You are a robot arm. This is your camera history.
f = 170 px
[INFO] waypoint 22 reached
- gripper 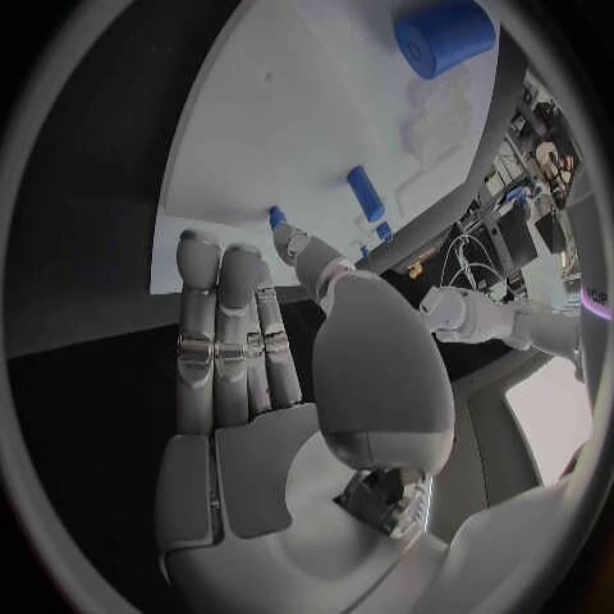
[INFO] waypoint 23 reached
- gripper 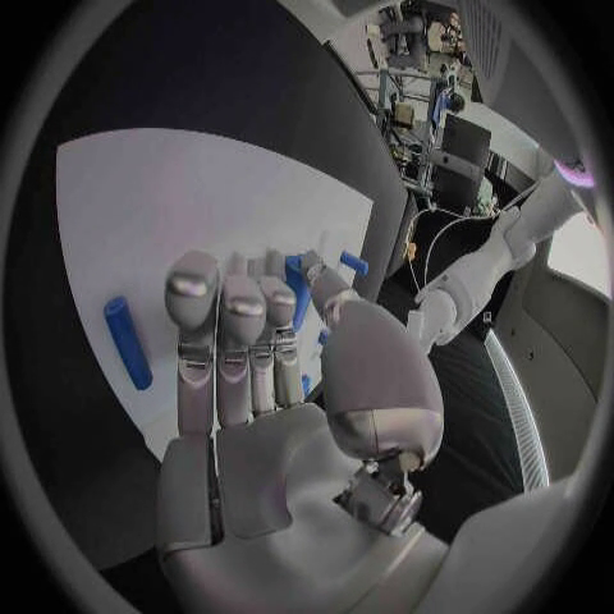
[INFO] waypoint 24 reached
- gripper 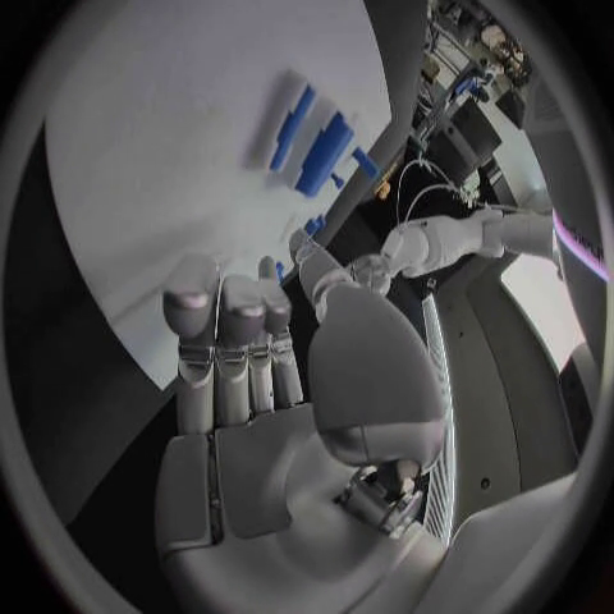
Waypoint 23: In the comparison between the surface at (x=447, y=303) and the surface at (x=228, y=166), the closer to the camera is the surface at (x=228, y=166).
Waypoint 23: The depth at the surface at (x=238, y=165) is 9.7 cm.
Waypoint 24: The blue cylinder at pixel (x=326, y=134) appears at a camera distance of 10.5 cm.
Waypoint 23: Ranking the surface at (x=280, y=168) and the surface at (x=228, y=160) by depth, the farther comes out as the surface at (x=280, y=168).
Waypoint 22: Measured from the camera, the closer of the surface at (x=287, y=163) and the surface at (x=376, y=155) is the surface at (x=287, y=163).
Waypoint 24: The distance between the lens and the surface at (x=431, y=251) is 37.3 cm.
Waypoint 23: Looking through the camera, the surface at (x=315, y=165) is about 14.9 cm away.
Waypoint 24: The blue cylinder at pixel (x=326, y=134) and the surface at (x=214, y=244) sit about 11.3 cm from each other.
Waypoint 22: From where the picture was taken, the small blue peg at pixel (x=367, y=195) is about 11.9 cm away.
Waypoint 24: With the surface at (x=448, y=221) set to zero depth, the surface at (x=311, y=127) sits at -23.4 cm.
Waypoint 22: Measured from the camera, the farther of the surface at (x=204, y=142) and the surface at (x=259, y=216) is the surface at (x=259, y=216).
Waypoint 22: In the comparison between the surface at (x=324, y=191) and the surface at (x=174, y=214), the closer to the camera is the surface at (x=174, y=214).
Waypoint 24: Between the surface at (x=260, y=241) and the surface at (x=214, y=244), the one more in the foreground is the surface at (x=214, y=244).
